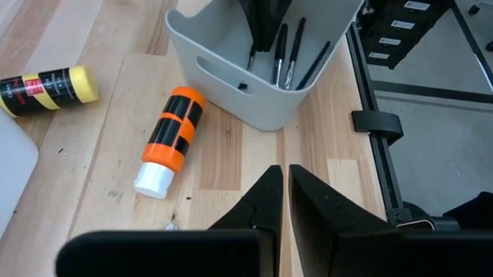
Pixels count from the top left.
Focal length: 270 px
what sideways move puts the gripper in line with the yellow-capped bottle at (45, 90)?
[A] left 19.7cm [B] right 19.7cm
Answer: A
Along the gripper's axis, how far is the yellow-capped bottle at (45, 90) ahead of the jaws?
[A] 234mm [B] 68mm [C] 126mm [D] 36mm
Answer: C
